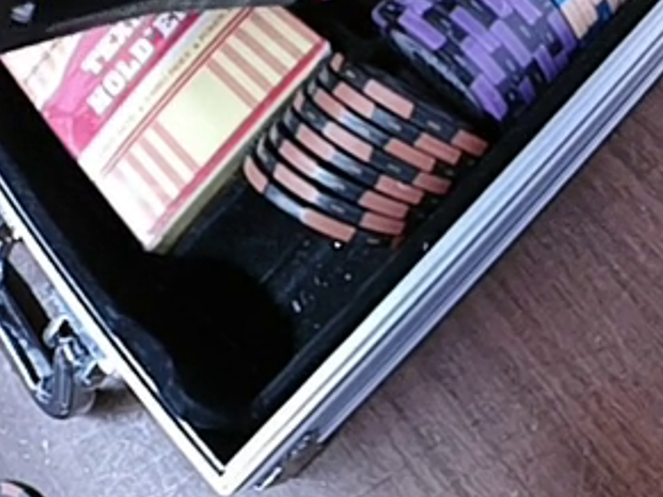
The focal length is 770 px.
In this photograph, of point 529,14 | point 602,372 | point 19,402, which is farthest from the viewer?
point 19,402

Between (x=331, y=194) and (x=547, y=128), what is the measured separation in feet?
0.14

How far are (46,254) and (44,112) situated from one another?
0.147 ft

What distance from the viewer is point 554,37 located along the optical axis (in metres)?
0.15

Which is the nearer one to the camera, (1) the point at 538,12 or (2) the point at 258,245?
(1) the point at 538,12

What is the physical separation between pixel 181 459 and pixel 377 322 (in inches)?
3.05

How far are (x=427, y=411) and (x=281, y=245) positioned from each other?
2.10 inches

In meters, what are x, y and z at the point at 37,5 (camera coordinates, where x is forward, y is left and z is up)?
(0.153, 0.064, 0.052)

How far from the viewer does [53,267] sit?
0.590 ft

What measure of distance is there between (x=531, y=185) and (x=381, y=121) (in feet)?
0.11

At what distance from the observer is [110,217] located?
191 millimetres

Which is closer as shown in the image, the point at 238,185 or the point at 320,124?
the point at 320,124

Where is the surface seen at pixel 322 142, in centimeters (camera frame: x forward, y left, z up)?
(15.0, 0.2, 2.1)

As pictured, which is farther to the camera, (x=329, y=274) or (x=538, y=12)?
(x=329, y=274)

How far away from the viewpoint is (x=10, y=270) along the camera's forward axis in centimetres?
22.4

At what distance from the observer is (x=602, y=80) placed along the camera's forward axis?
0.470ft

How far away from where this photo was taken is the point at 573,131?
14.5 cm

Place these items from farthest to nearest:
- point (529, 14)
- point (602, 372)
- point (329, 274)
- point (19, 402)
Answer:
point (19, 402) → point (329, 274) → point (602, 372) → point (529, 14)

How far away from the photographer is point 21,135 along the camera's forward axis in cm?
19.8

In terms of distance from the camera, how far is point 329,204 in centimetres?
14.9

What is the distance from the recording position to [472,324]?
17.6 centimetres

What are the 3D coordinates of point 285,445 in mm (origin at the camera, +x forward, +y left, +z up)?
(158, 10, -41)

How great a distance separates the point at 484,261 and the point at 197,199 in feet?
0.22
